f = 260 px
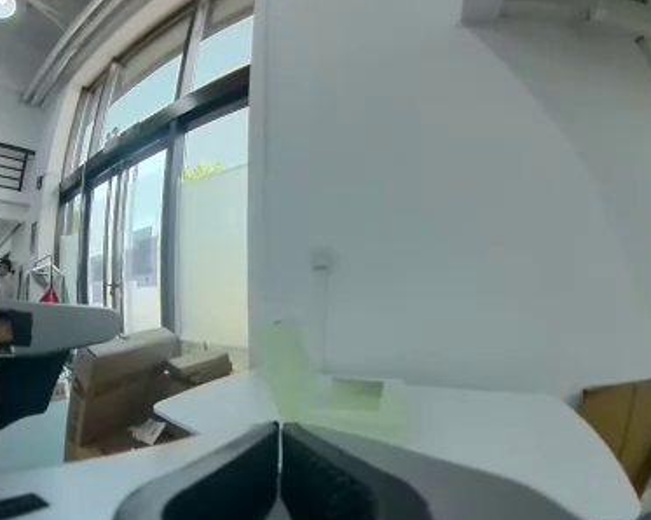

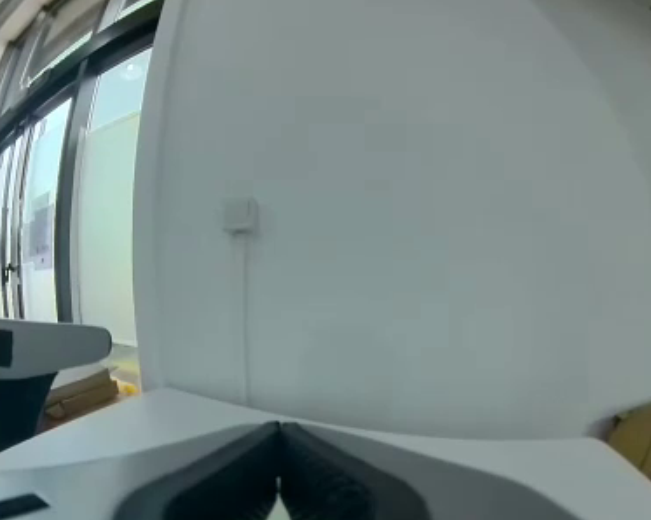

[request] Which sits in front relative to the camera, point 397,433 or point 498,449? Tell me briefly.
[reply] Point 498,449 is the nearer one.
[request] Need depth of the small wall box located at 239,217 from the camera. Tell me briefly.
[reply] Approximately 0.6 metres.
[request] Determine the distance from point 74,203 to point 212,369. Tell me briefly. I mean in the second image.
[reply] Looks like 1.4 metres.
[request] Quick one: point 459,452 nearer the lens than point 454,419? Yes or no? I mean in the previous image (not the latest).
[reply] Yes
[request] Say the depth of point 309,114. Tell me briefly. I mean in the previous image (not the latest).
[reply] It's 1.2 metres away.
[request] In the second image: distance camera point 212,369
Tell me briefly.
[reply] Depth: 0.6 metres.
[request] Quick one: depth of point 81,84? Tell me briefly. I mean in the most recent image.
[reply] About 1.1 metres from the camera.
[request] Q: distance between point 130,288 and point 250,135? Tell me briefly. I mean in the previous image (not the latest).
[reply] They're about 1.8 metres apart.
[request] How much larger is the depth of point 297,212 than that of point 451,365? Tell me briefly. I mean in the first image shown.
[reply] Point 297,212 sits 0.3 metres further back.
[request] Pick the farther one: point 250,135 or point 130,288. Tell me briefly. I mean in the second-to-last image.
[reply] I'd go with point 130,288.
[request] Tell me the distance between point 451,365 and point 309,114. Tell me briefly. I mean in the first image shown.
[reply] They're about 1.3 metres apart.
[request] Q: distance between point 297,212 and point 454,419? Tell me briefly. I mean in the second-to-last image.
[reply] That's roughly 1.0 metres.
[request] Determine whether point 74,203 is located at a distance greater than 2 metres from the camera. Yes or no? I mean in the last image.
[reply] No
